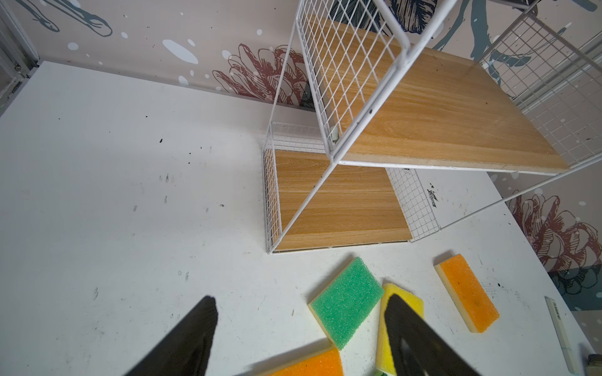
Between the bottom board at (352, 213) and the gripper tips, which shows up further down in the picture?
In the picture, the gripper tips appear further down.
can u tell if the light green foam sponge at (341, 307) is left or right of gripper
To reach the light green foam sponge at (341, 307), the hand has to go right.
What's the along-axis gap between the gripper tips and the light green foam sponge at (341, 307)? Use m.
Along the gripper's pointing direction, the light green foam sponge at (341, 307) lies ahead of the fingertips by 0.146 metres.
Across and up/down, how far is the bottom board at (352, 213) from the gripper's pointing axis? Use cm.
The in-plane displacement from the gripper axis to the bottom board at (352, 213) amounts to 10.8 centimetres right and 14.9 centimetres down.
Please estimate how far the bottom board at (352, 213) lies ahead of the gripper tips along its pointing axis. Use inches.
The bottom board at (352, 213) lies ahead of the gripper tips, along the gripper axis, by 11.2 inches.
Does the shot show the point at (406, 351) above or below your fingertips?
In the shot, the point at (406, 351) is below the fingertips.
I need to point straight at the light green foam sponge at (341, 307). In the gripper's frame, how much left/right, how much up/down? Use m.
The in-plane displacement from the gripper axis to the light green foam sponge at (341, 307) amounts to 0.066 metres right and 0.213 metres down.
